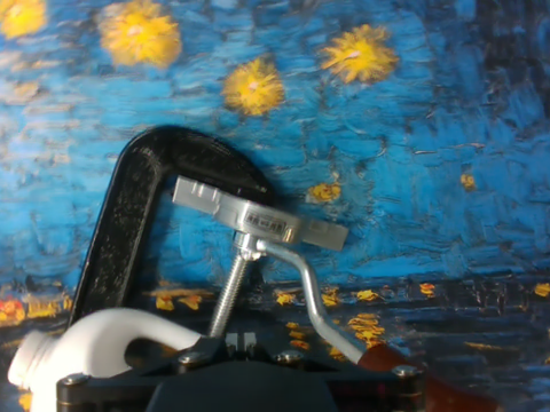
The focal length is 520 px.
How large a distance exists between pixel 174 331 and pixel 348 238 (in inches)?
6.50

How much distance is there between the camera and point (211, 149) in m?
0.425

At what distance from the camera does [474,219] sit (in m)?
0.450

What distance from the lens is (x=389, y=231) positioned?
450mm

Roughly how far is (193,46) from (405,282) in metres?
0.271

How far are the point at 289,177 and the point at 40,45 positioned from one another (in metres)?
0.238

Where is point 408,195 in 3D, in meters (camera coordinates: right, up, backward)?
(0.114, 0.009, -0.448)

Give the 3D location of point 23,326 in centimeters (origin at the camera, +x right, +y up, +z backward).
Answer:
(-21.9, -10.5, -44.4)

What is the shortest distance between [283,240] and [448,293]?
17.5 centimetres

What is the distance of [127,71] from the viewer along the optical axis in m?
0.432

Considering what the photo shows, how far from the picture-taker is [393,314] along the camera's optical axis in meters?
0.455

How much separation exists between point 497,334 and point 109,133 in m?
0.375

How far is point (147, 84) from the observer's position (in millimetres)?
434

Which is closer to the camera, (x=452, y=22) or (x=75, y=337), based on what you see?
(x=75, y=337)

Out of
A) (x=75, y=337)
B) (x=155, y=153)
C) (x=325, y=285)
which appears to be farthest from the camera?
(x=325, y=285)

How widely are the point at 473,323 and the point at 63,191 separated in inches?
14.55

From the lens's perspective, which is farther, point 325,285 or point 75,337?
point 325,285

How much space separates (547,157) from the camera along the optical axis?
448 mm

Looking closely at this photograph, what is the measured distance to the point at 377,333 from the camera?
455mm

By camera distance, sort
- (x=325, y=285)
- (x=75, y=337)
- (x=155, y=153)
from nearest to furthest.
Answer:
(x=75, y=337)
(x=155, y=153)
(x=325, y=285)

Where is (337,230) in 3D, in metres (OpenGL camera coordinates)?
(0.050, -0.020, -0.417)

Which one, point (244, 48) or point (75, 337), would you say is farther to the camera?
point (244, 48)

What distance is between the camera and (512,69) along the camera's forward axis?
17.46 inches
